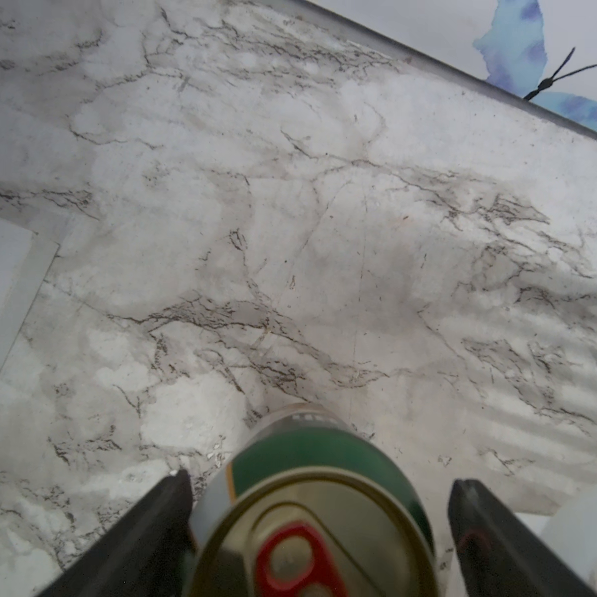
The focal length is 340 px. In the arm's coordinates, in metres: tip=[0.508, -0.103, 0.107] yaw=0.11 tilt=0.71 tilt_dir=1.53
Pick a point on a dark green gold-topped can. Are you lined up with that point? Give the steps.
Dark green gold-topped can: pixel (312, 508)
Where the gripper would land if lowered straight down: (318, 493)
Offset right in the image ~ -0.005 m
Offset up in the image ~ 0.004 m
Image right, in the arm's axes = (cos(yaw), sin(yaw)) = (cos(0.11), sin(0.11)) = (0.994, 0.110)
Image up, in the arm's axes = (-sin(yaw), cos(yaw)) = (-0.110, 0.994)
Move = offset right * image right + offset up * image up = -0.005 * (0.994, 0.110) + 0.004 * (-0.110, 0.994) = (-0.005, 0.003) m
Target = tip + move = (0.508, -0.103) + (-0.005, 0.003) = (0.503, -0.100) m
Distance to move = sqrt((-0.005)**2 + 0.003**2) = 0.006 m
Lined up (within 0.02 m)? 0.006 < 0.02, so yes
